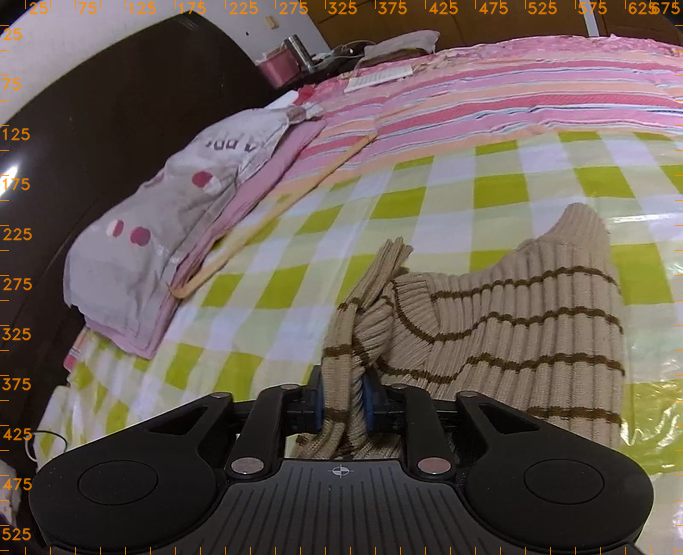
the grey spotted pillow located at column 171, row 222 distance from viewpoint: 46.4 cm.
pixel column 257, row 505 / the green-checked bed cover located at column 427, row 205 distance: 32.0 cm.
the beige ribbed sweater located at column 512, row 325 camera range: 14.2 cm.
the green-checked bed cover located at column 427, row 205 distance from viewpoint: 31.9 cm.
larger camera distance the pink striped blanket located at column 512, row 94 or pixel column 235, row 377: The pink striped blanket located at column 512, row 94.
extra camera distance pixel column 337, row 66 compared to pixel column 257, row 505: 102.2 cm.
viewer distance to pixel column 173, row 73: 77.7 cm.
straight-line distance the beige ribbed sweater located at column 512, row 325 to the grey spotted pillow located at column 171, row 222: 50.5 cm.
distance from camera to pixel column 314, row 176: 53.0 cm.
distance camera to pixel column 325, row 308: 28.4 cm.
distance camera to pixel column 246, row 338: 31.8 cm.
